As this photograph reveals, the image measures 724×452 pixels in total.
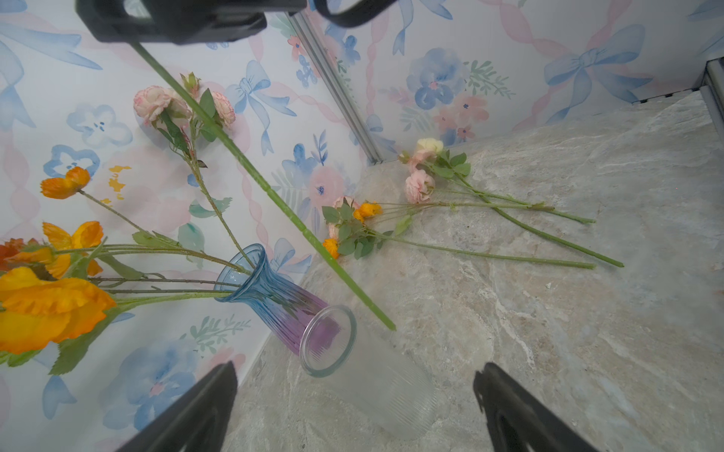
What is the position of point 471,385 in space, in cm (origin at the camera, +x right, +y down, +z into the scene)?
(15.2, 18.9, 33.4)

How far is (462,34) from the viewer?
558 millimetres

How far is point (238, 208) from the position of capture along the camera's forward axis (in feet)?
1.931

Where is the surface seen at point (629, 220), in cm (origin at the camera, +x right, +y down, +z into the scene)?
(38.1, -1.4, 35.3)

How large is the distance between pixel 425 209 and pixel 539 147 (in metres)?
0.254

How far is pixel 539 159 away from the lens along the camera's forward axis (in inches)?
19.73

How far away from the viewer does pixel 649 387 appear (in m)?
0.253

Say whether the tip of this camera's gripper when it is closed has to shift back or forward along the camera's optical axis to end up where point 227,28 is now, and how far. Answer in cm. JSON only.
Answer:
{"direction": "forward", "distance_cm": 1.8}

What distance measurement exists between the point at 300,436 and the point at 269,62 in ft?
2.500

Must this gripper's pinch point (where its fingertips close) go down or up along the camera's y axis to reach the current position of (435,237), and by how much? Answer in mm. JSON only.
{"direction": "up", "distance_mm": 39}

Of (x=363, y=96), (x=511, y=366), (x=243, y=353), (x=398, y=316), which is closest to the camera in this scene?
(x=511, y=366)

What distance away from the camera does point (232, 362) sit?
57.2 centimetres

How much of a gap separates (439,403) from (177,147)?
1.807 ft

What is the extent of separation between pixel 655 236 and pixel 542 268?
12.8cm

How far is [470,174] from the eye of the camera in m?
0.581

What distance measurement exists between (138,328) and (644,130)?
93.0 cm

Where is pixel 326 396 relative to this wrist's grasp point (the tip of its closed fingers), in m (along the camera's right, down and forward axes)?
(-0.049, 0.212, 0.340)

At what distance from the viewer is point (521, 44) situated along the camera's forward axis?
0.527 m

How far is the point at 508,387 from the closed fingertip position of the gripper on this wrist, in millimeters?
51

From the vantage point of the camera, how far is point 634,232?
341mm

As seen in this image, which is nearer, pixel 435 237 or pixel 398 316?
pixel 398 316

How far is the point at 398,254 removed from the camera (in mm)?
547

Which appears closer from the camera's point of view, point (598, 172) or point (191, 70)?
point (598, 172)

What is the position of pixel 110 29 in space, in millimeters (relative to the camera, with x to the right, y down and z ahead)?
(-129, -100, 134)

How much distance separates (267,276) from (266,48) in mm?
555

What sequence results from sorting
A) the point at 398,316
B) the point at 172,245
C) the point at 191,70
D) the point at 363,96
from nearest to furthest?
the point at 172,245, the point at 398,316, the point at 191,70, the point at 363,96
